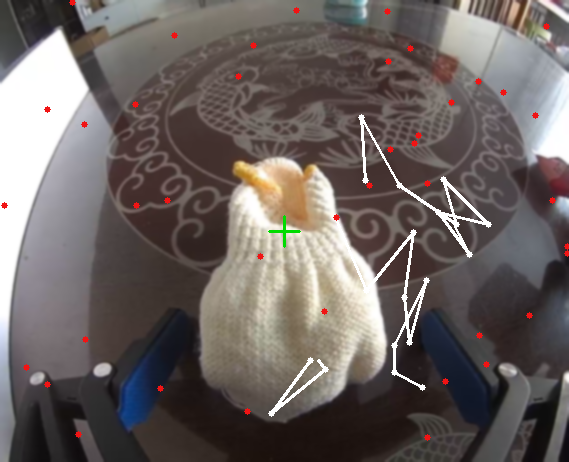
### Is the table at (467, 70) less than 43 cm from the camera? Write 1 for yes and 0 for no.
1

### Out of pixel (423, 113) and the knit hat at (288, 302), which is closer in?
That would be the knit hat at (288, 302).

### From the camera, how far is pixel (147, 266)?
Maybe 12.9 cm.

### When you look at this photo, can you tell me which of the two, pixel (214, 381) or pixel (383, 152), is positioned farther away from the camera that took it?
The farther one is pixel (383, 152).

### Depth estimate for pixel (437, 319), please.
Approximately 9.3 cm.

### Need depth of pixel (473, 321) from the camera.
Maybe 10.3 cm.

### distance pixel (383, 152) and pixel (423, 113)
About 6.2 cm, straight-line.

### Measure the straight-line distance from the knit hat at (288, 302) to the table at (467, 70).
~30.6 cm

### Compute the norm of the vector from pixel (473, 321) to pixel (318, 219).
The distance is about 9.1 cm.

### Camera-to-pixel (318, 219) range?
9.7 cm, roughly.

